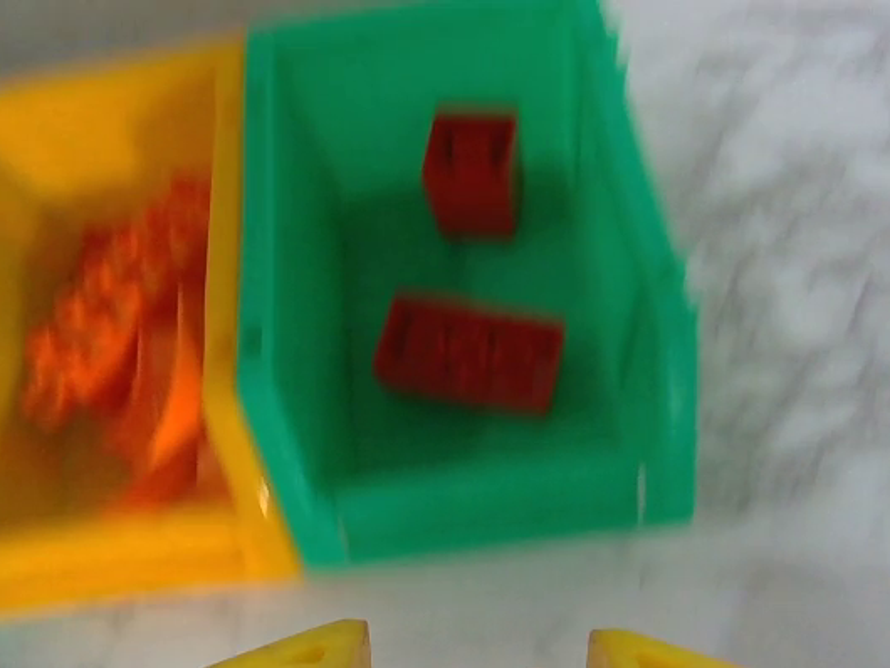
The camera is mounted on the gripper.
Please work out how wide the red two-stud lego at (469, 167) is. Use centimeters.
About 3.5 cm
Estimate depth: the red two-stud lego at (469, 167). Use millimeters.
About 241 mm
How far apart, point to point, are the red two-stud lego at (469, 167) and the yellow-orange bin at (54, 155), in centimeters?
About 16.2 cm
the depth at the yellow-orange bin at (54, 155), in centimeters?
About 25.3 cm
